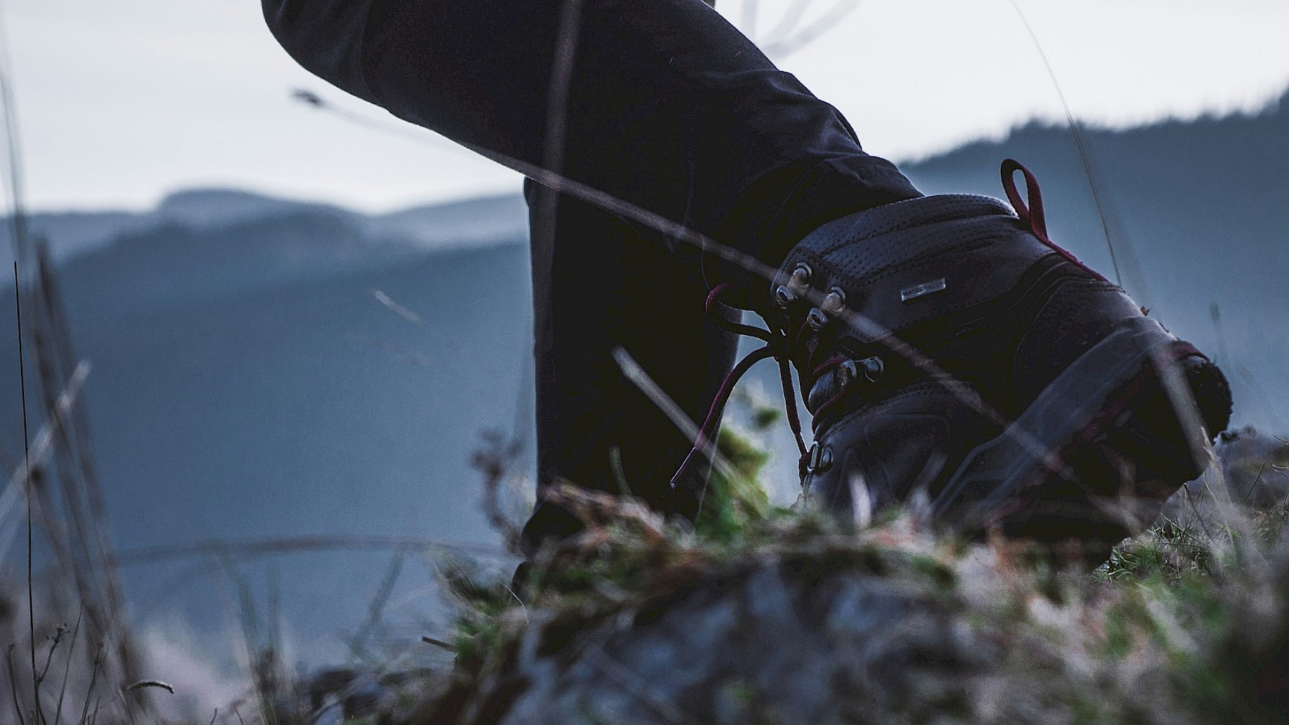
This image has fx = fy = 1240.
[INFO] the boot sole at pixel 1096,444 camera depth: 58 cm
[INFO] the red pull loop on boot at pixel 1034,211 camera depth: 69 cm
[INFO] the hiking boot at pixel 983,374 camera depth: 63 cm
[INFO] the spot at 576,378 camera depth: 87 cm
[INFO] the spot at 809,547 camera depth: 39 cm
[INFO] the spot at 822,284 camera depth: 65 cm
